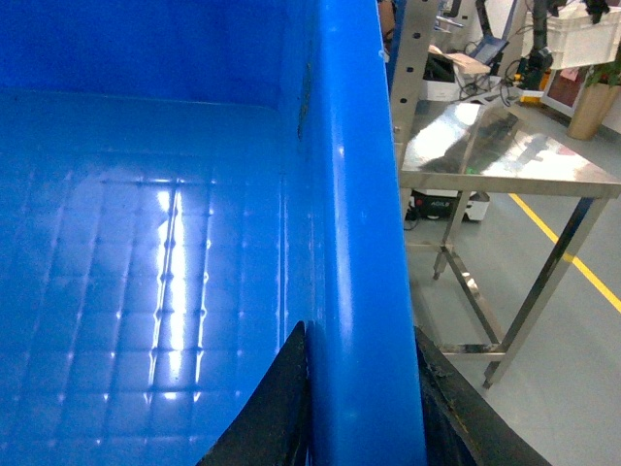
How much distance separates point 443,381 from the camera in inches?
3.02

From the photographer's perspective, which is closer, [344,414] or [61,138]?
[344,414]

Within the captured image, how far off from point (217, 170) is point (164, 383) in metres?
0.132

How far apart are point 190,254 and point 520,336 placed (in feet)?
3.855

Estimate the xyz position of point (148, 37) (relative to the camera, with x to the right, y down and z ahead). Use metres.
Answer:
(-0.094, -0.114, 0.216)

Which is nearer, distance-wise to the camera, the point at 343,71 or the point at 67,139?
the point at 343,71

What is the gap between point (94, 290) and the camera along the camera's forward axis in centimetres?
22.2

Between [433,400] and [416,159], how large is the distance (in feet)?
2.700

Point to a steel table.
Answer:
(506, 159)

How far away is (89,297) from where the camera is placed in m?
0.221

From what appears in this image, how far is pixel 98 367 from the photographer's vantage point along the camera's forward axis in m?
0.209

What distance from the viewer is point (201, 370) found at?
21.3 cm

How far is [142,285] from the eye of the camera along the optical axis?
22.7cm

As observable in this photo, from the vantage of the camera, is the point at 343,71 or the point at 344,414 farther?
the point at 343,71

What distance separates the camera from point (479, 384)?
4.439ft

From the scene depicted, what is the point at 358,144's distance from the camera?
0.276ft

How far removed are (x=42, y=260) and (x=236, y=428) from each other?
21.9 centimetres

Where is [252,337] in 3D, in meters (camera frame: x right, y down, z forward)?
(-0.037, 0.055, 0.222)
